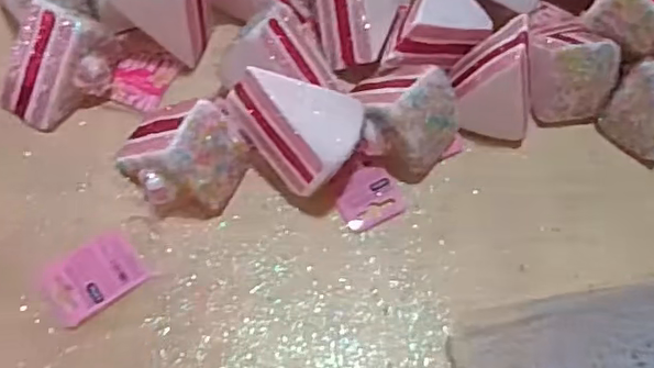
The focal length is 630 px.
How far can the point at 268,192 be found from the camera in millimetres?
456

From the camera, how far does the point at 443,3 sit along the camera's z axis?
46.4 cm

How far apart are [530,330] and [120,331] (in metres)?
0.26

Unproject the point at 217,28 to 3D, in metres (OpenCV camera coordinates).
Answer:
(-0.093, -0.133, 0.531)

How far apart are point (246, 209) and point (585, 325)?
24.1 cm

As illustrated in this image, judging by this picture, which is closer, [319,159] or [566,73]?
[319,159]

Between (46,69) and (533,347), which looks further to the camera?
(46,69)

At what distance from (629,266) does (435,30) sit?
213 millimetres

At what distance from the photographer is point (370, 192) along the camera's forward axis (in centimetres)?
45.7

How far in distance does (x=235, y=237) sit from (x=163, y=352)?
88 millimetres

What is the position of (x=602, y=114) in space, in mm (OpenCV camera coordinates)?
(215, -54, 489)

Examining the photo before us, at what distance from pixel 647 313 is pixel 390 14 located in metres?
0.28

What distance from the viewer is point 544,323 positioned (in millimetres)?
419

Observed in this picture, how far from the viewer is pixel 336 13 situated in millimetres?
491

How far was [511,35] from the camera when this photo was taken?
434 mm

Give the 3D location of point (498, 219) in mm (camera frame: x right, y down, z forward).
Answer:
(124, 25, 458)

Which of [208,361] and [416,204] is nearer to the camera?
[208,361]

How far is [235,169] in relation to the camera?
43.8 centimetres

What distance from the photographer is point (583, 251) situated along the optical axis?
0.45m

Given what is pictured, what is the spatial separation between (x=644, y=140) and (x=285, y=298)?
0.29 m

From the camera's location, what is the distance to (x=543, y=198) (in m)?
0.47
